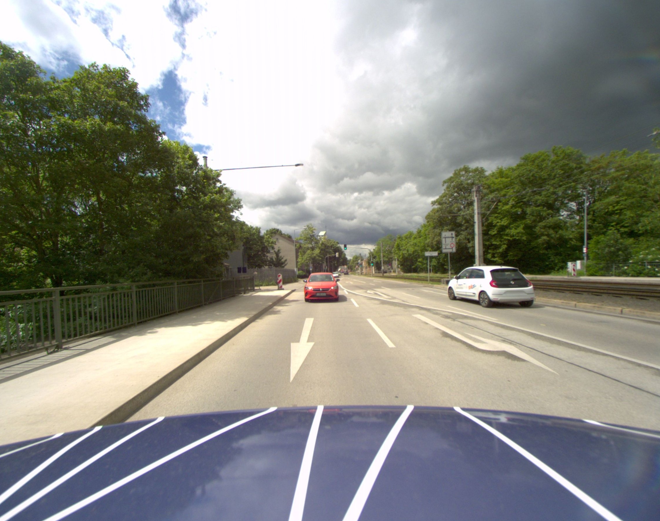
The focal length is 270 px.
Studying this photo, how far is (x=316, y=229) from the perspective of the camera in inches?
2761

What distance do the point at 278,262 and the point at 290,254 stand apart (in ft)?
33.9

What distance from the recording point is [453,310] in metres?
10.3

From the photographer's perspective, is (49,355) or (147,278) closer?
(49,355)

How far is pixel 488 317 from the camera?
28.4 feet

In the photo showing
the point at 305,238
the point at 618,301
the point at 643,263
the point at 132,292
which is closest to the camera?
the point at 132,292

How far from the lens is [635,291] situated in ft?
40.0

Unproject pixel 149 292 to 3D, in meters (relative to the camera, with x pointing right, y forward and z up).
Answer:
(-5.36, 7.64, -0.96)

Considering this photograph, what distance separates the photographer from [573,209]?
42.9 meters

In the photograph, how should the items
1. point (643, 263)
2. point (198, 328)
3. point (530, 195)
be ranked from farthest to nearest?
point (530, 195)
point (643, 263)
point (198, 328)

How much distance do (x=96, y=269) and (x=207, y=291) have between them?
13.5 ft

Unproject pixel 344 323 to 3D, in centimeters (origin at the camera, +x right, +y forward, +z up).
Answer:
(44, 829, -199)

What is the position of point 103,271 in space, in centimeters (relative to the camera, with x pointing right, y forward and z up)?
(-693, 785, -34)

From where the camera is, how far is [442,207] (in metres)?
43.1

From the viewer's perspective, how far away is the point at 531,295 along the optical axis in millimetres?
8337

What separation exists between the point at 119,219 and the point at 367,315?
9061 mm

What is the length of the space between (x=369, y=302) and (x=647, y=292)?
1160cm

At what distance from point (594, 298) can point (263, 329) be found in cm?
1284

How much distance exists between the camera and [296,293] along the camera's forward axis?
19342 mm

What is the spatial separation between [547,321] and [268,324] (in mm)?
8361

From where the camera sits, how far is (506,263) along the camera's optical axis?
39979 millimetres

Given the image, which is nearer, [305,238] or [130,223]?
[130,223]

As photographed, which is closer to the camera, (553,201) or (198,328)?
(198,328)
